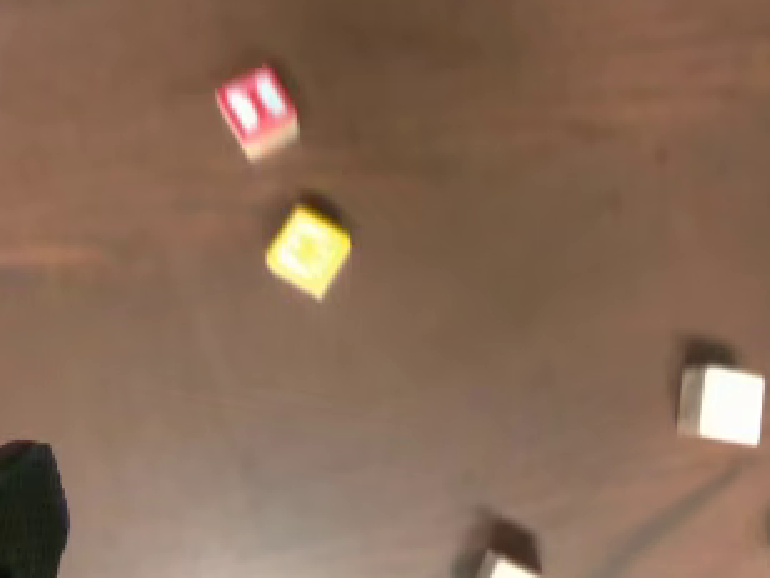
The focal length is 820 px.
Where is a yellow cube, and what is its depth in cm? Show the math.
Location: (308, 251)
Opposite edges: (291, 281), (327, 220)
Size in the image = sqrt((327 - 291)^2 + (281 - 220)^2) = 71 px
Physical size: about 3.3 cm
Distance from the camera = focal length * physical size / size in the image = 820 * 3.3 / 71 = 38.1 cm
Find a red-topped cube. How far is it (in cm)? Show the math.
Location: (253, 98)
Opposite edges: (231, 126), (289, 97)
Size in the image = sqrt((289 - 231)^2 + (126 - 97)^2) = 65 px
Physical size: about 3.1 cm
Distance from the camera = focal length * physical size / size in the image = 820 * 3.1 / 65 = 39.1 cm
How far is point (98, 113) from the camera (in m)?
0.416
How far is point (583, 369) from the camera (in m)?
0.411
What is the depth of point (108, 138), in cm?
41.3
